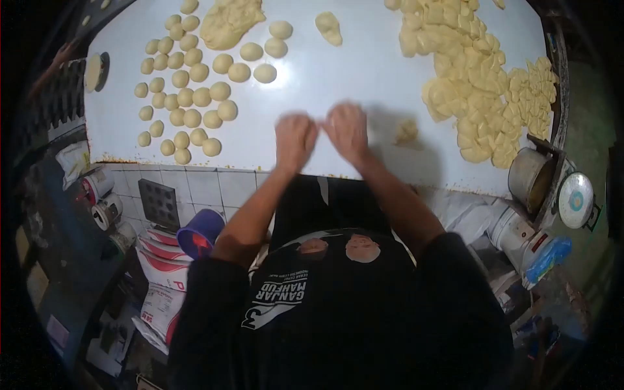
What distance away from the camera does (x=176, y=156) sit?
1.474 ft

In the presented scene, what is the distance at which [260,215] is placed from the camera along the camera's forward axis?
1.266 ft

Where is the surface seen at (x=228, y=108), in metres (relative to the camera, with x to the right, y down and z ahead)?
(-0.211, -0.197, 0.409)

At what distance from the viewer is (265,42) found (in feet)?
1.122

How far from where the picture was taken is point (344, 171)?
511mm

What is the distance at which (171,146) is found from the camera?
1.467 feet

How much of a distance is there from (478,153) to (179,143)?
85.2cm

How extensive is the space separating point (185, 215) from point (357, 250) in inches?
69.59

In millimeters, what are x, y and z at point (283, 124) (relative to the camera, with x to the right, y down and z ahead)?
(-75, -146, 413)

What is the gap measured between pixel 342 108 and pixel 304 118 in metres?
0.086

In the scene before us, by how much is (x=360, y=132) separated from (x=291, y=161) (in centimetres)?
16.6

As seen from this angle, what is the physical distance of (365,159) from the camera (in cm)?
42.0

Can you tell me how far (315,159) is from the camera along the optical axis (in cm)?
49.4

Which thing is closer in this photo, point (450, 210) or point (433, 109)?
point (433, 109)

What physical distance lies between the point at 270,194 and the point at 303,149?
0.120m

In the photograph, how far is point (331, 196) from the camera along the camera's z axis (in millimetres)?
1060

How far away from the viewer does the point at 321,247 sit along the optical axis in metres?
0.333

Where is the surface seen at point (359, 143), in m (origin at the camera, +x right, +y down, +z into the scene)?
(0.089, -0.105, 0.418)

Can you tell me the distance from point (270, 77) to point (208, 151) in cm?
23.9
